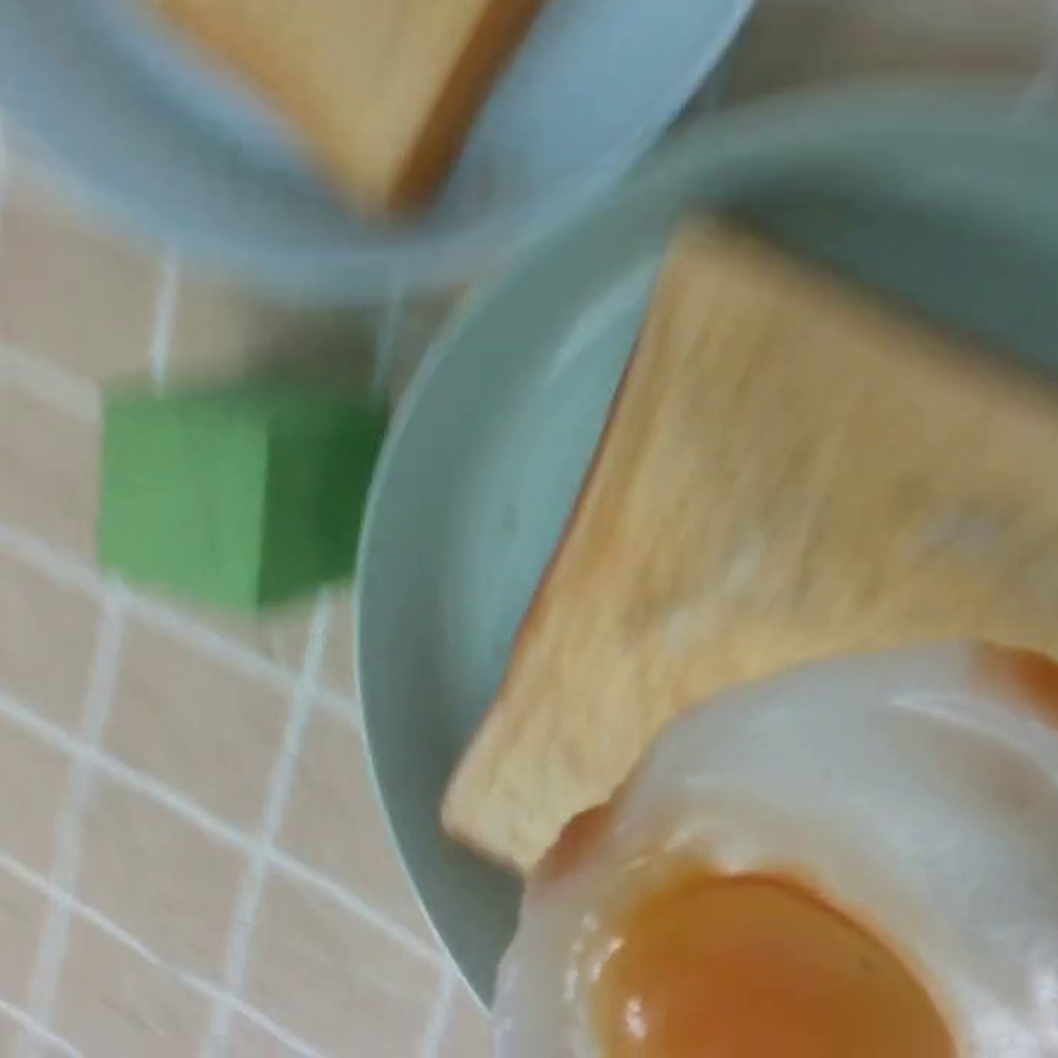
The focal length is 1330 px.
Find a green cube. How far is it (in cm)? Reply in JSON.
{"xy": [229, 492], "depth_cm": 22.9}
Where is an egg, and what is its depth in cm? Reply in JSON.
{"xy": [825, 853], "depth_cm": 12.7}
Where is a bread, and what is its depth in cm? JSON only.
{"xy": [927, 531], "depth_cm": 19.3}
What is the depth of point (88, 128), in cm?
26.1
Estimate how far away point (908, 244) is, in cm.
20.2
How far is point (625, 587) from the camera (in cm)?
21.4
